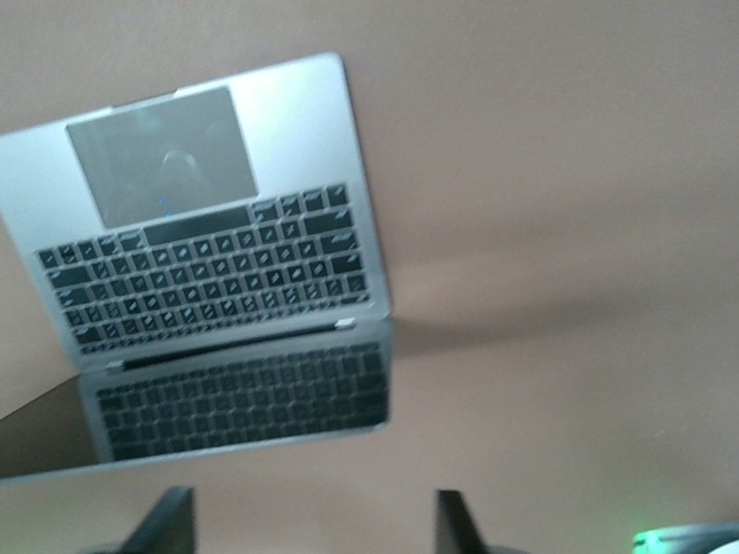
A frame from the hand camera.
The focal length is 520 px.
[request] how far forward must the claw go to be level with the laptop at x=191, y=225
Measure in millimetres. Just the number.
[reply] 277
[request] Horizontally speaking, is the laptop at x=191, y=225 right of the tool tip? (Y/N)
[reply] N
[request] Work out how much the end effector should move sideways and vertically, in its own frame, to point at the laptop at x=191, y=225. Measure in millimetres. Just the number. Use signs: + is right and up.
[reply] (-120, 108)
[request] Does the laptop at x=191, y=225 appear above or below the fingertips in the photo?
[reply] above
